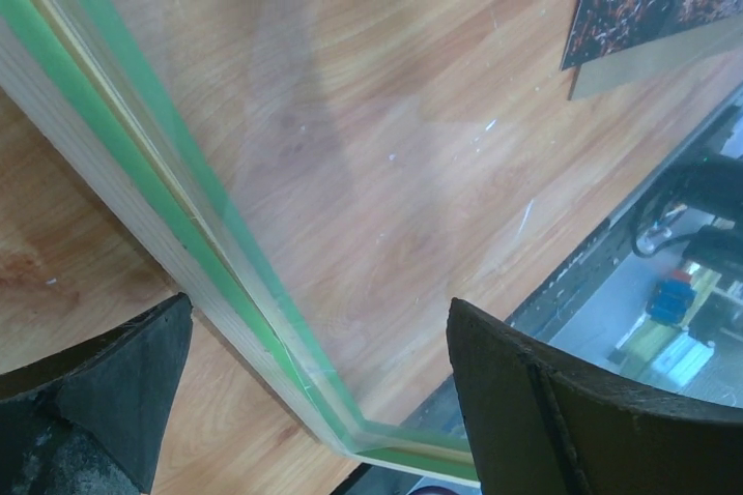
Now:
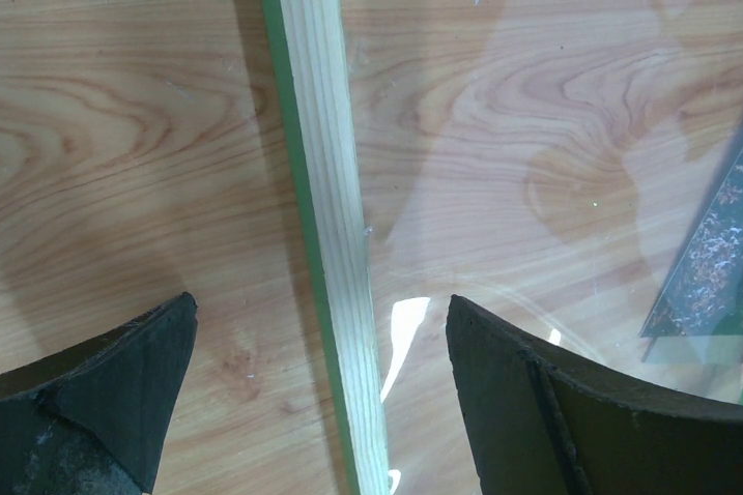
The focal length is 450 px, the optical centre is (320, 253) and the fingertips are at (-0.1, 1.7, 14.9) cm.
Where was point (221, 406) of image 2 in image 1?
[33, 331]
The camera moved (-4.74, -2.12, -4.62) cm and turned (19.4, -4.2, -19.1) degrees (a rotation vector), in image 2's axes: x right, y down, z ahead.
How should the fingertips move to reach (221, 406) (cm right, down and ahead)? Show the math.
Match in image 1: (33, 331)
Lens distortion: small
Corrected for the turn = (33, 331) rotated by (-19.4, 4.2, 19.1) degrees = (20, 390)
Disparity in x = 20 - 221 = -201 px
Pixels from centre = 20 - 320 = -300 px
Depth = (focal length * move right - pixels from centre * move ahead) / disparity = (450 * (-4.74) - (-300) * (-4.62)) / (-201) = (-2133 - 1386) / (-201) = -3519 / (-201) = 17.5 cm
Right of the camera = (x - centre x) * depth / focal length = (221 - 320) * 17.5 / 450 = -3.9 cm
Down from the camera = (y - centre y) * depth / focal length = (406 - 253) * 17.5 / 450 = 6.0 cm
From the fingertips = (right, down, depth) - fingertips = (-3.9, 6.0, 17.5) - (-0.1, 1.7, 14.9) = (-3.8, 4.3, 2.6) cm
Is that point where the fingertips would close? no
